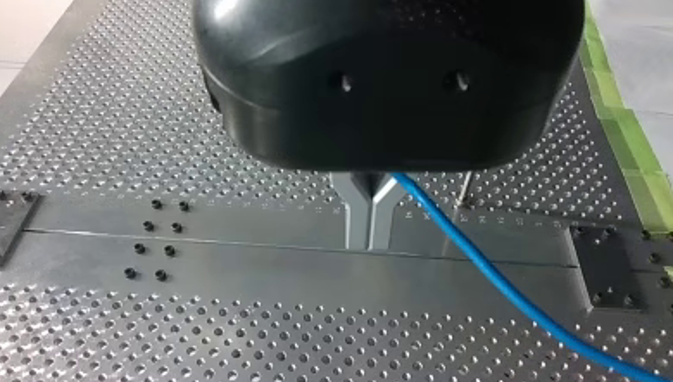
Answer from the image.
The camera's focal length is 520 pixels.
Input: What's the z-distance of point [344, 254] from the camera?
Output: 53.5 cm
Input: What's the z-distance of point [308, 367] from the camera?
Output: 45.3 cm
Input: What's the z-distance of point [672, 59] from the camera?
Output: 81.5 cm
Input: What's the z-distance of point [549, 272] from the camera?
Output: 53.0 cm
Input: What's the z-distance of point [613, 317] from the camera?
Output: 49.7 cm
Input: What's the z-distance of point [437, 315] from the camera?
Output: 49.2 cm
